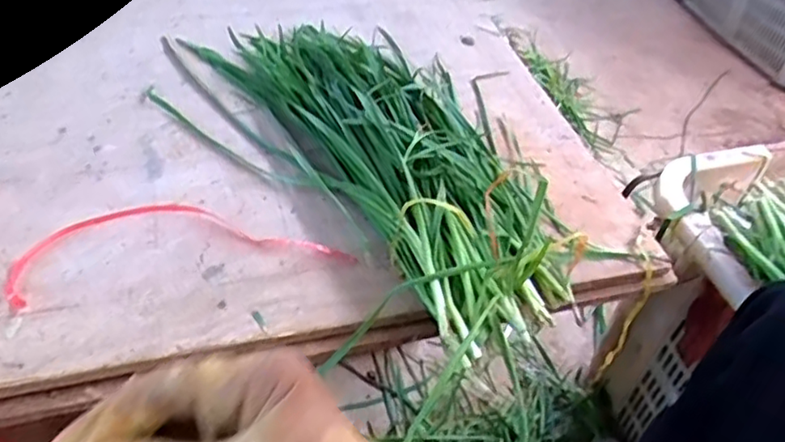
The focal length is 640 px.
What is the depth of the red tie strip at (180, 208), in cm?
50.4
